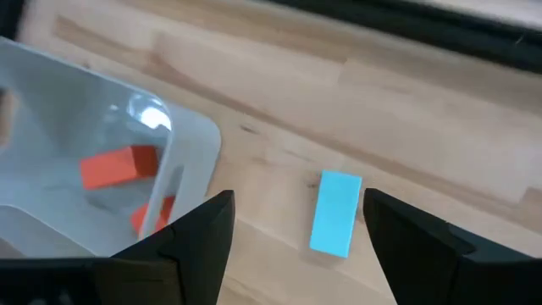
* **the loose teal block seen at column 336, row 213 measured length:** 6.1 cm
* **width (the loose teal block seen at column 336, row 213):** 3.0 cm
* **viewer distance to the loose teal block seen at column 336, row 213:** 20.6 cm
